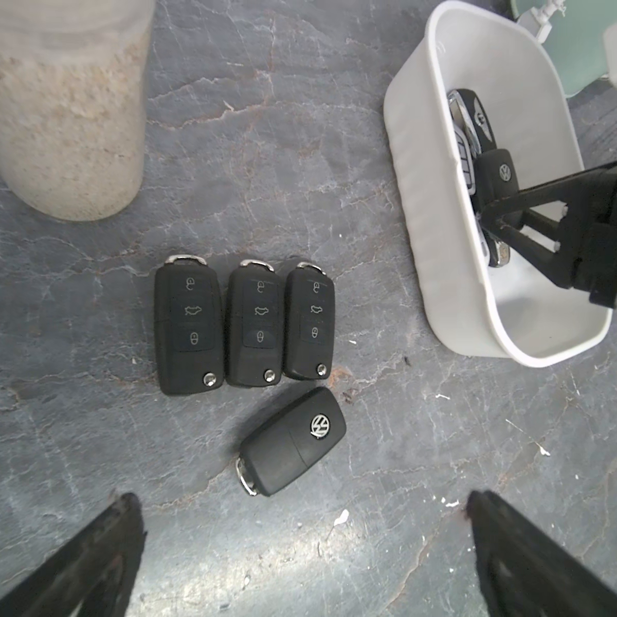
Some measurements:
> Should the TCP slide left or right to align with the black car key near column 187, row 288?
left
> Should the TCP slide left or right to align with the white storage box near column 468, row 54?
right
> On the wrist camera, does the arm need to shift up or down to be pointed dead at the white storage box near column 468, row 54?
up
> tcp to the white storage box near column 468, row 54 along the approach axis, how far
[centimetres]
28.2 centimetres
